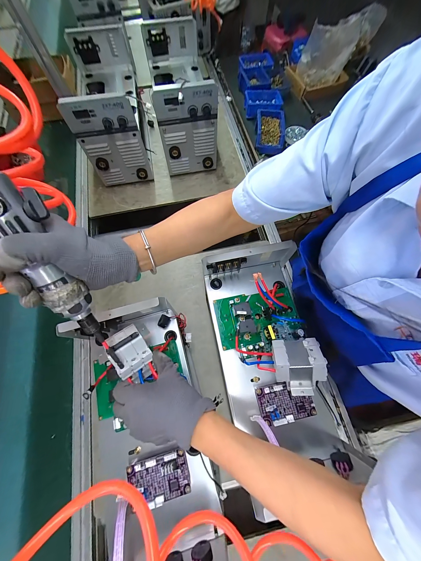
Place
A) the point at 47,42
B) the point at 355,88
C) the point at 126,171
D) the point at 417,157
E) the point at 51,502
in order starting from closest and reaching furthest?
the point at 417,157
the point at 355,88
the point at 51,502
the point at 126,171
the point at 47,42

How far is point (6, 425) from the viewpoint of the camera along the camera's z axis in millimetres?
523

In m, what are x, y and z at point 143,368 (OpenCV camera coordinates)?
(-0.105, 0.138, 0.320)

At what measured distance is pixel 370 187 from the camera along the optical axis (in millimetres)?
199

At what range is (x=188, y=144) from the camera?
26.82 inches

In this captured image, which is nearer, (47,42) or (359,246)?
(359,246)

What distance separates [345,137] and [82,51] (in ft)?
3.292

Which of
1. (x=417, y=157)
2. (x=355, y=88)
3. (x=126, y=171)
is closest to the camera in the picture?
(x=417, y=157)

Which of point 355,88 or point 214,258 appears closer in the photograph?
point 355,88

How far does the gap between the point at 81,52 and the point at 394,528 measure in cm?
128.2

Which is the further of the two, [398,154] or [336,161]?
[336,161]

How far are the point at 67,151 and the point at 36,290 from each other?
1.057 m

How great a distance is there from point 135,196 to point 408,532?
90.7 centimetres

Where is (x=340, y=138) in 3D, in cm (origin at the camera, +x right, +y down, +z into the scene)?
(12.7, -13.9, 20.0)

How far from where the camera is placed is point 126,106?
54.8cm

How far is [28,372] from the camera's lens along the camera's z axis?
1.842ft

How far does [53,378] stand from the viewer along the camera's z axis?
581 millimetres

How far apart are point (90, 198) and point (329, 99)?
3.576 feet

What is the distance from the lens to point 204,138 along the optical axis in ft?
2.209

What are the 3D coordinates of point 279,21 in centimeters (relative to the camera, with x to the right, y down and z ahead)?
(57.9, -217.2, 171.6)

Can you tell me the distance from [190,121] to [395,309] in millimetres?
697

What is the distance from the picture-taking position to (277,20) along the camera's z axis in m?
1.706

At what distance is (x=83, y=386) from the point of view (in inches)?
21.63
